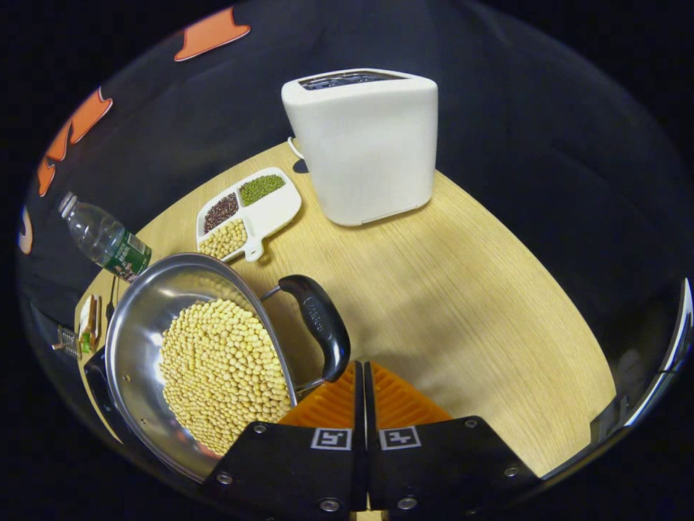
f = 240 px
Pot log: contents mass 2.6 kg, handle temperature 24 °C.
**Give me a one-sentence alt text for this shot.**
A gripper with orange fingers hovers over a wooden table holding a metal pot of soybeans, a divided tray of beans and a white appliance.

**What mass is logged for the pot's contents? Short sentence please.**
The pot's contents are logged at 2.6 kg.

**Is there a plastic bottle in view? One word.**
Yes

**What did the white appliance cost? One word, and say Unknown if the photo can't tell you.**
Unknown

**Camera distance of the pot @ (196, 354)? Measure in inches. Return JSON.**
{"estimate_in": 7}

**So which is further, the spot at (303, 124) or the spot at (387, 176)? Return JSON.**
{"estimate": "spot at (387, 176)"}

